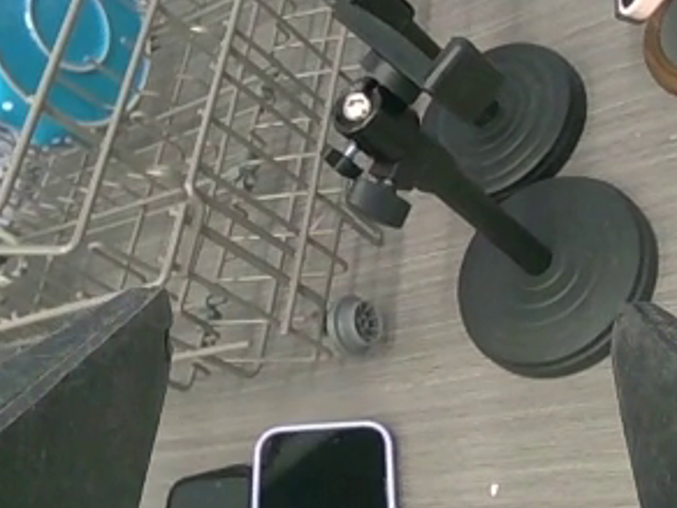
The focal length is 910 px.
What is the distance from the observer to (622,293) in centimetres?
43.0

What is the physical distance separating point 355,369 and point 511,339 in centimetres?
11.6

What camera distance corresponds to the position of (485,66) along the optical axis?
1.092 feet

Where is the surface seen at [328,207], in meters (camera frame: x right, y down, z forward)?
(-0.006, -0.032, 0.619)

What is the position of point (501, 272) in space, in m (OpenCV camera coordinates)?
(0.087, 0.010, 0.479)

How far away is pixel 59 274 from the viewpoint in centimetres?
78.7

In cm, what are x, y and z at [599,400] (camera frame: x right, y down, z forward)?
(12.6, 7.0, 43.3)

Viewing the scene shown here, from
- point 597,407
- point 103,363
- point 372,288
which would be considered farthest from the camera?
point 372,288

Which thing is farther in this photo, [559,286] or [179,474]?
[179,474]

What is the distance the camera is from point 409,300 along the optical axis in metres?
0.539

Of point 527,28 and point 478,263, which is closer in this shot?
point 478,263

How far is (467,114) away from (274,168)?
0.898 ft

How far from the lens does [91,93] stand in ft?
2.391

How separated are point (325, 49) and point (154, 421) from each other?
572 millimetres

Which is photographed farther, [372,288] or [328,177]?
[328,177]

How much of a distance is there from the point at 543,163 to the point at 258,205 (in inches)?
6.73

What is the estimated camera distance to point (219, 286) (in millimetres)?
649

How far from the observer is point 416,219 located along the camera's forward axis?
1.845ft

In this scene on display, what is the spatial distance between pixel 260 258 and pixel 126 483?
50.7cm

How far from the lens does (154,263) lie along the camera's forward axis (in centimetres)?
72.4

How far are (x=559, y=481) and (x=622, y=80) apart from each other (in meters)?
0.226

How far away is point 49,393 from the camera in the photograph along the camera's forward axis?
0.347 ft

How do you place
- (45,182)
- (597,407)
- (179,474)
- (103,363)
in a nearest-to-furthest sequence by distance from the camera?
(103,363)
(597,407)
(179,474)
(45,182)
